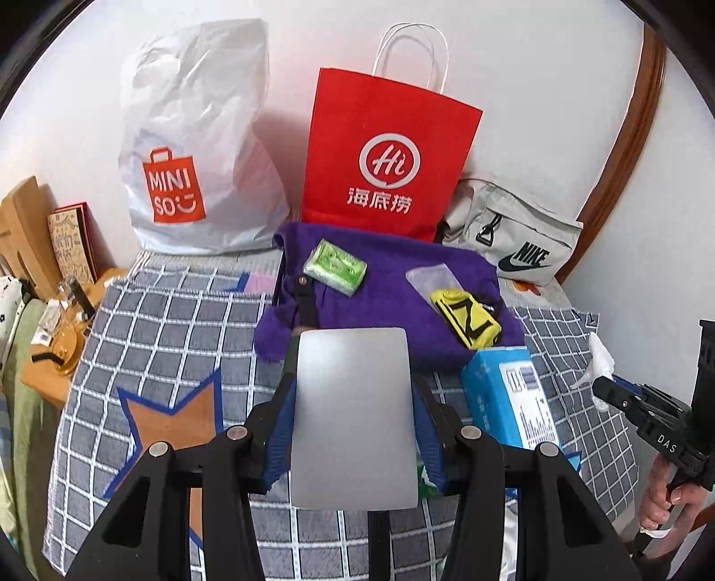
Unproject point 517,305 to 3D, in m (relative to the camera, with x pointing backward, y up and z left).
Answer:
(-0.447, 0.009, -0.307)

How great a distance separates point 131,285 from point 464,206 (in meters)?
0.550

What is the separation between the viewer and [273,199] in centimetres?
35.7

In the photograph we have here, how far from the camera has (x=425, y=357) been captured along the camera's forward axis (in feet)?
0.986

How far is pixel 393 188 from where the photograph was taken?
37.3 cm

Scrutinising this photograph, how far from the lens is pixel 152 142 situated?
0.200 meters

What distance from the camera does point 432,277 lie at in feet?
1.386

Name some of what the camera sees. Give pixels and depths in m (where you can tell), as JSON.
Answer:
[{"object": "wooden side table", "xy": [40, 373]}, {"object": "green packet", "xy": [335, 266], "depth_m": 0.358}, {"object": "checked bed cover", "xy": [179, 322], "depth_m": 0.290}, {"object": "red paper bag", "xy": [384, 166], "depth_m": 0.345}, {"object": "purple fuzzy cloth", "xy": [384, 295], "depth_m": 0.382}, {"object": "white Miniso bag", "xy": [197, 152], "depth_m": 0.224}]

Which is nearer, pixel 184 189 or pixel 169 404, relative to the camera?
pixel 169 404

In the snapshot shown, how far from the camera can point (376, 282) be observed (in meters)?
0.397

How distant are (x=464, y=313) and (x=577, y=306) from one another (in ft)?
1.783

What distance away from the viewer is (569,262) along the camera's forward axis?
0.610m

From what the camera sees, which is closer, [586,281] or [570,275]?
[586,281]

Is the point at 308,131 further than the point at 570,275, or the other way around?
the point at 570,275

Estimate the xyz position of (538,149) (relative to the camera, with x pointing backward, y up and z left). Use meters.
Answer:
(-0.414, 0.346, -0.398)

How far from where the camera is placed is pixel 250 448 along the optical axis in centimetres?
7.3

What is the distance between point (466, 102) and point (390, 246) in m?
0.315

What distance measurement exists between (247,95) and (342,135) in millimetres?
140
